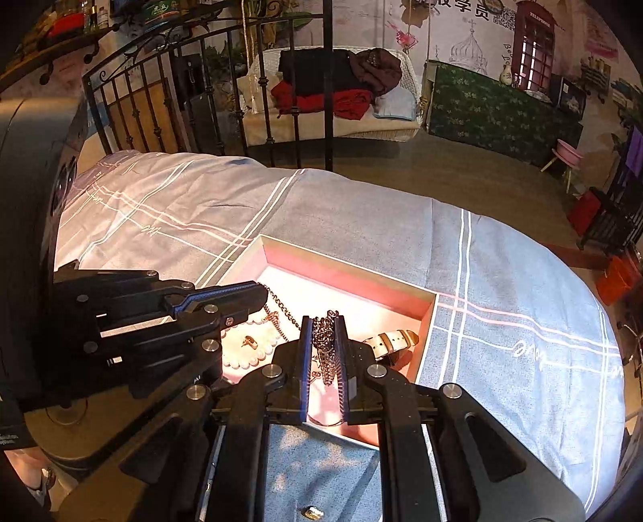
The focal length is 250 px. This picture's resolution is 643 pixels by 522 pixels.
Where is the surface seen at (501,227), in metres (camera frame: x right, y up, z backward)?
(0.301, 0.053, -0.329)

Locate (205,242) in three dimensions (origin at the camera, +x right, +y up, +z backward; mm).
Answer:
(-176, 25, -349)

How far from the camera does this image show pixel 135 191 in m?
0.455

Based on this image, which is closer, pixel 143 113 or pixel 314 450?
pixel 314 450

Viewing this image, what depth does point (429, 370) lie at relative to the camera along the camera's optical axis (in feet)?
0.680

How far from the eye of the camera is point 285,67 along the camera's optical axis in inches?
48.38

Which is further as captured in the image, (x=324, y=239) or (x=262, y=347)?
(x=324, y=239)

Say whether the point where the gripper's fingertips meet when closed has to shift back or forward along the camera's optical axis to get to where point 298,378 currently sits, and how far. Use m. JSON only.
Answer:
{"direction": "back", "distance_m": 0.054}

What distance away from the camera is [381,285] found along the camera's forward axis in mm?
238

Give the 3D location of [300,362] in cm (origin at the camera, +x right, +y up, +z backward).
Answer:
(-0.7, -3.7, -8.4)

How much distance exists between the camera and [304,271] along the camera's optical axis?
280mm

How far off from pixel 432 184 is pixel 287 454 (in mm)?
1559

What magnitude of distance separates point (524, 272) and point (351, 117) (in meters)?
1.211

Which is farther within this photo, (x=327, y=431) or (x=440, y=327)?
(x=440, y=327)

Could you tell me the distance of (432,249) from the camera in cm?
31.1

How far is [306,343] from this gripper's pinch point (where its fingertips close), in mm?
34

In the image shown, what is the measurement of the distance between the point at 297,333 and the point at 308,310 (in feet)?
0.096

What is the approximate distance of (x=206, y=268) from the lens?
316 mm

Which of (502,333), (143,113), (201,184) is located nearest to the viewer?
(502,333)

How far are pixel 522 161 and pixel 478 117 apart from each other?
719 millimetres

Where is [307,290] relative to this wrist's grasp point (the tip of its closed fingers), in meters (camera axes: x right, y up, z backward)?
(-0.016, 0.001, -0.146)

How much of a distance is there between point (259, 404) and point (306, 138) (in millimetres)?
1396

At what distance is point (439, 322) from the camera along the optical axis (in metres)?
0.242

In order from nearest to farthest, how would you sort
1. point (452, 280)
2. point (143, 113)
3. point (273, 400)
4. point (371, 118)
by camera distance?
point (273, 400) < point (452, 280) < point (143, 113) < point (371, 118)

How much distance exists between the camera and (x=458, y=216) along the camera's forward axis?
0.352 metres

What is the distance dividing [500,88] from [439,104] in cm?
67.6

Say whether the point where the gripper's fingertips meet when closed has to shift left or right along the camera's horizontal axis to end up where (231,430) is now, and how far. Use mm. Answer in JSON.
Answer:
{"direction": "left", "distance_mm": 23}
